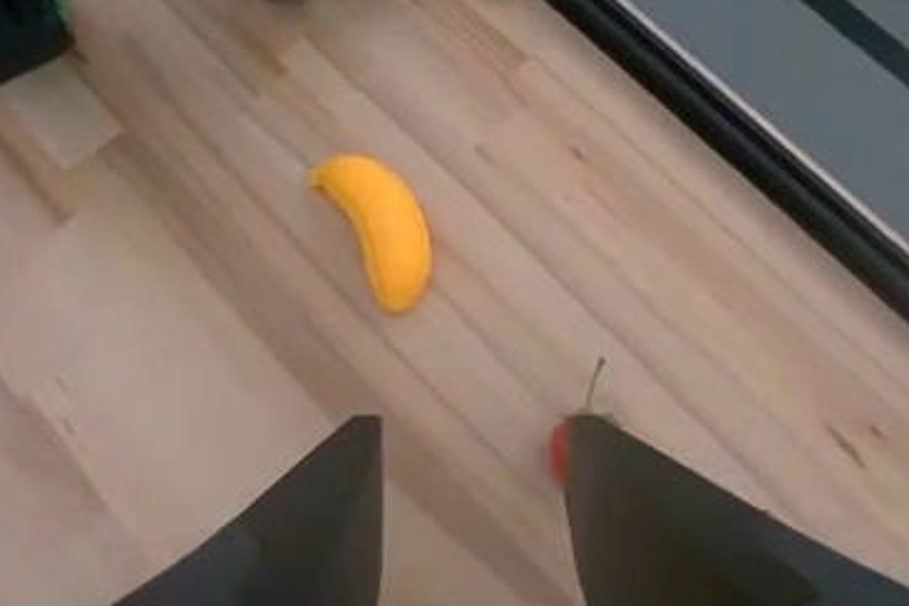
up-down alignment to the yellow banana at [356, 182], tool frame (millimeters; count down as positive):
36
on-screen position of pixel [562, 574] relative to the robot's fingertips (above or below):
below
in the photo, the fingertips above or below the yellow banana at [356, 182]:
below
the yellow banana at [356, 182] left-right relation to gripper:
left
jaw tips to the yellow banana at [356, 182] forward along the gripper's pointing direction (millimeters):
330
